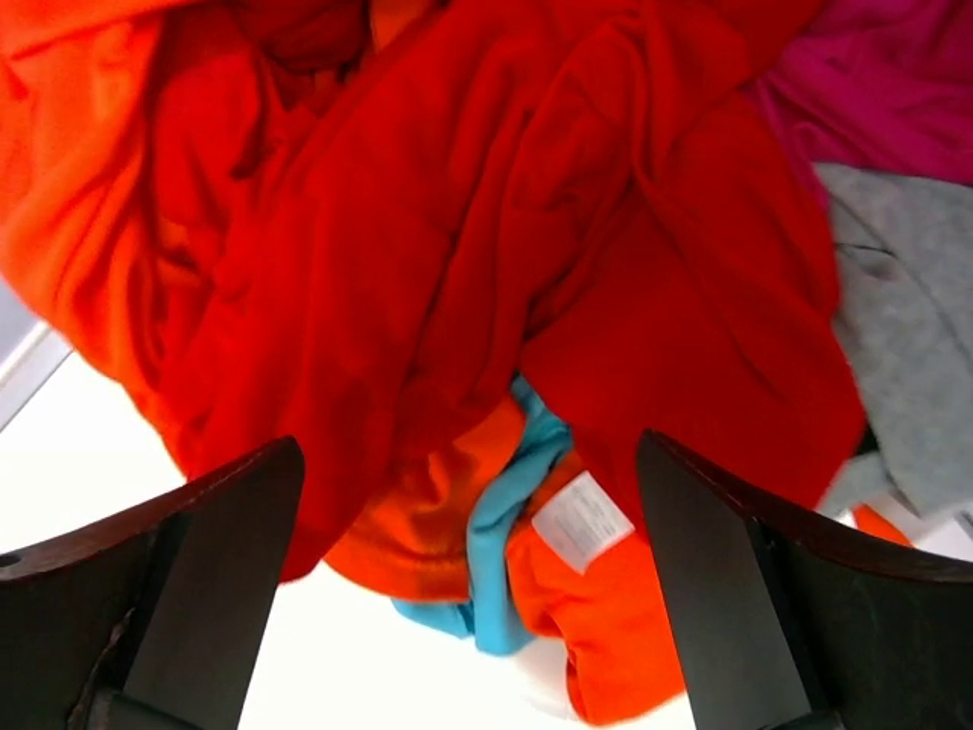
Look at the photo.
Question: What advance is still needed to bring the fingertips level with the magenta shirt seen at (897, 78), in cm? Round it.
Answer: Close to 9cm.

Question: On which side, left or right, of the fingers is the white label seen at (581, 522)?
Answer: right

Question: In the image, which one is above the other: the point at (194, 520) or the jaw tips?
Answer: The jaw tips appear above the point at (194, 520) in the image.

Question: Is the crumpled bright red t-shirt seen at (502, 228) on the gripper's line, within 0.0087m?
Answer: No

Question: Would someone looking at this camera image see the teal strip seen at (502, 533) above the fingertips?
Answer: No.

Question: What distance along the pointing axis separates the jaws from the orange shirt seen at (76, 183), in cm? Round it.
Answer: The orange shirt seen at (76, 183): 6cm.

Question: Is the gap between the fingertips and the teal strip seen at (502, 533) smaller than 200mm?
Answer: Yes

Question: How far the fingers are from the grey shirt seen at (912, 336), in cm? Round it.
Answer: The grey shirt seen at (912, 336) is 14cm away.

